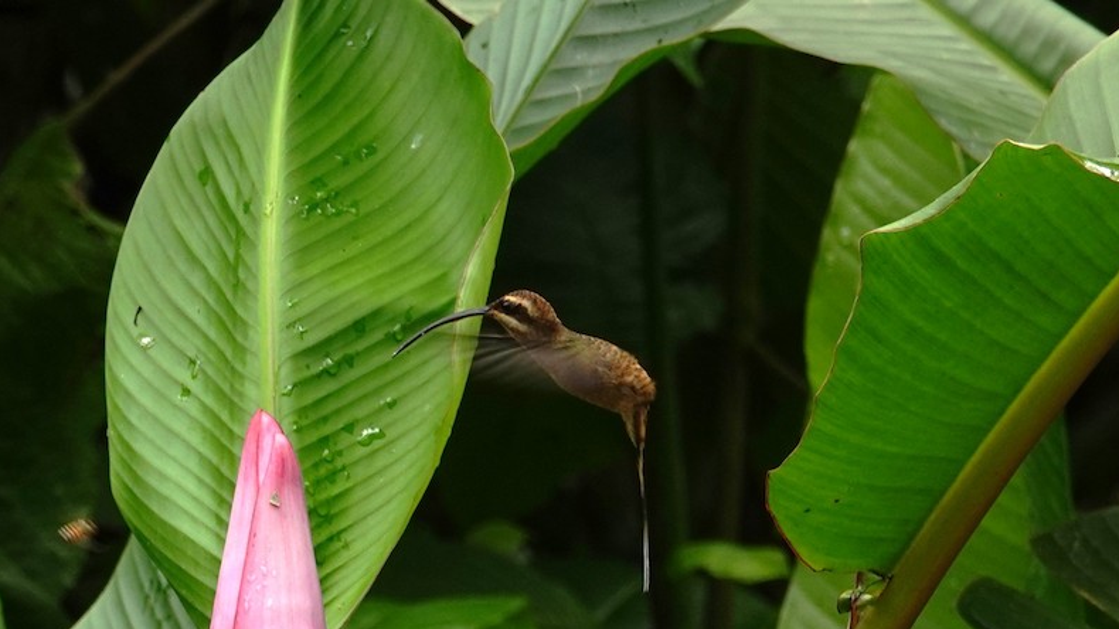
farther from viewpoint the hummingbird vs the pink flower bud = the hummingbird
farther from viewpoint the surface at x=711, y=7 vs the surface at x=860, y=386 = the surface at x=711, y=7
farther from viewpoint the surface at x=40, y=452 vs the surface at x=418, y=330 = the surface at x=40, y=452
